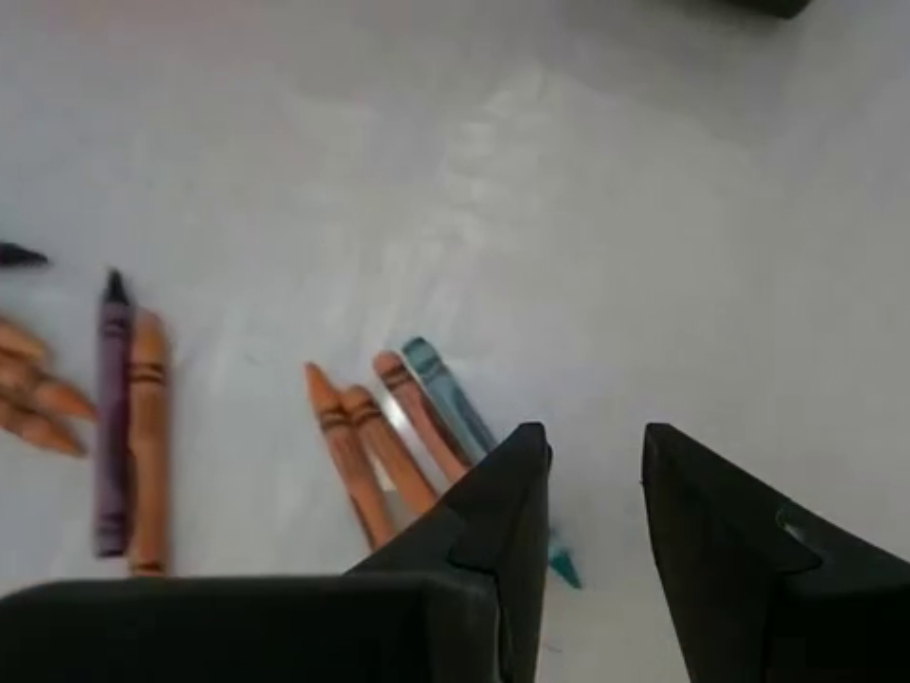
Q: From the camera's view, which way should the gripper move to get away from the orange crayon near (353, 465): right or left? Format: JSON
A: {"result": "right"}
Q: To make the purple crayon near (112, 530)'s bounding box enclose the orange crayon near (353, 465) as well, do you extend it on the left or right side? Format: JSON
A: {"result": "right"}
